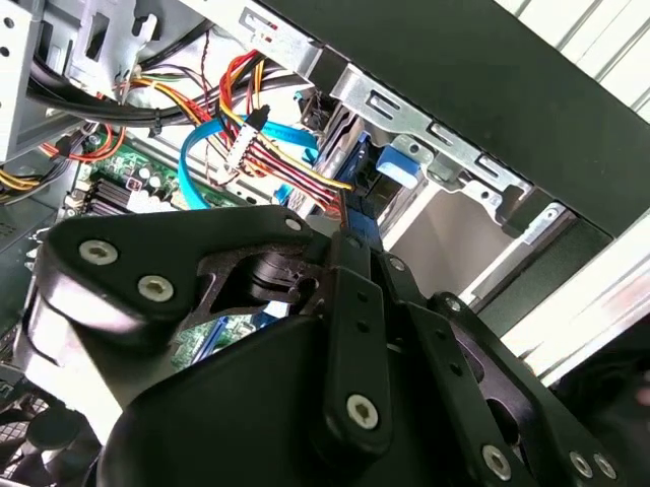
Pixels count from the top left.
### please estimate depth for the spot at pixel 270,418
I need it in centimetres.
about 6.4 cm

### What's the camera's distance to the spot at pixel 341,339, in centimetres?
about 7.7 cm

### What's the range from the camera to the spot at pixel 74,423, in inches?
about 13.4 in

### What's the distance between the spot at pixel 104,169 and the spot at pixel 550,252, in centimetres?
about 31.0 cm

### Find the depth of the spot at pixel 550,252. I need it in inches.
about 6.2 in

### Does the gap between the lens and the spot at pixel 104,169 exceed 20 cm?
yes

